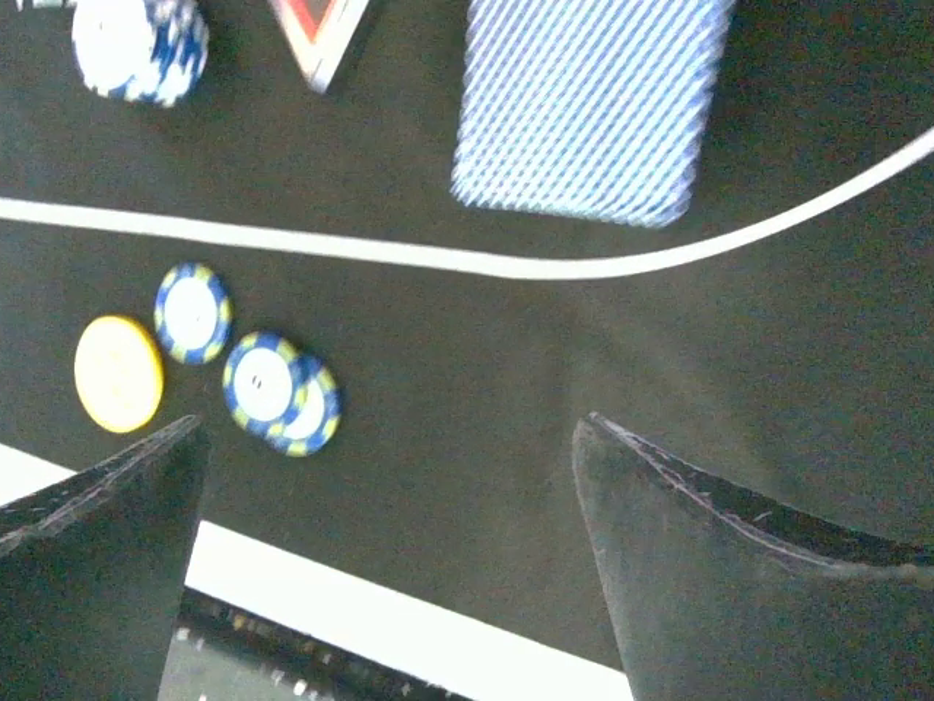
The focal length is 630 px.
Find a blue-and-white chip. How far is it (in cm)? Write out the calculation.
Location: (191, 300)
Edge pixels: (192, 263), (192, 364)
Apparent size = 364 - 263 = 101 px
True size ~ 4.3 cm
Depth = focal length * true size / apparent size = 630 * 4.3 / 101 = 26.8 cm
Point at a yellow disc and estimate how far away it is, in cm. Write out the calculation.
Location: (117, 361)
Edge pixels: (118, 317), (118, 433)
Apparent size = 433 - 317 = 116 px
True size ~ 5.4 cm
Depth = focal length * true size / apparent size = 630 * 5.4 / 116 = 29.3 cm
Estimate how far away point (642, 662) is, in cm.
10.6
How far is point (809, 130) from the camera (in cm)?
16.8
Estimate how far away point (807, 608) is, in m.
0.064
